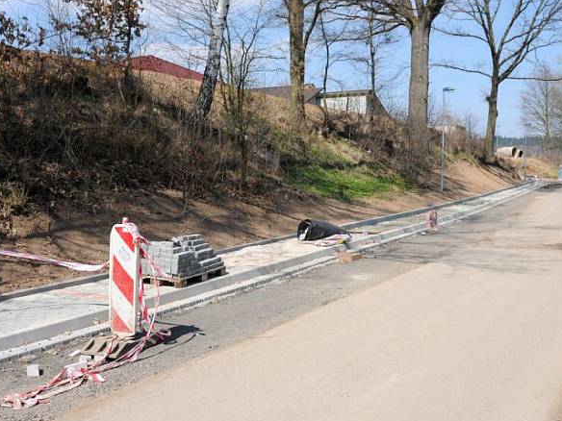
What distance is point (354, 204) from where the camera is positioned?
21.5 meters

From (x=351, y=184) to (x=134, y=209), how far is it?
40.2 feet

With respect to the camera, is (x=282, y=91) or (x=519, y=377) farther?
(x=282, y=91)

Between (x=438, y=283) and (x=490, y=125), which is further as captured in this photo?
(x=490, y=125)

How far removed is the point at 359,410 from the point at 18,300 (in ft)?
17.5

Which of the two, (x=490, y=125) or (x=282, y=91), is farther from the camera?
(x=490, y=125)

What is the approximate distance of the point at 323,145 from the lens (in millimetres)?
26154

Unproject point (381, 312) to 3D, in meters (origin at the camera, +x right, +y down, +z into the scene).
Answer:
(1.27, 1.30, 7.95)

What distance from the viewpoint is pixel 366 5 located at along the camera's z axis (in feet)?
108

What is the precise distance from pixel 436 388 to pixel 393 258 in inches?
306

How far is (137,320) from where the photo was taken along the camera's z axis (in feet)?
21.0

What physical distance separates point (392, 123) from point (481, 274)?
22.3 meters

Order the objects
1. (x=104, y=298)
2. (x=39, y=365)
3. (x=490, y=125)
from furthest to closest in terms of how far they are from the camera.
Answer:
(x=490, y=125)
(x=104, y=298)
(x=39, y=365)

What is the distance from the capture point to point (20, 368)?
573 centimetres

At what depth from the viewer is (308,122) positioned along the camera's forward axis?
28015mm

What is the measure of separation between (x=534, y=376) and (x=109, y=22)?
14.2m

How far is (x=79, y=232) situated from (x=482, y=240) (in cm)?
978

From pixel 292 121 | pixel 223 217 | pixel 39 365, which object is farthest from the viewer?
pixel 292 121

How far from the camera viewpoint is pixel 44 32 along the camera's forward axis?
14.0 meters

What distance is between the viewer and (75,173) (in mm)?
12622

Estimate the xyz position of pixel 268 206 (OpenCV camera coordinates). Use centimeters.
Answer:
(-34, -12, 1726)

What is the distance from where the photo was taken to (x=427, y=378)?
17.9 ft

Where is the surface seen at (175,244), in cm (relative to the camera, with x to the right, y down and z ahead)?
(-162, 52, 947)
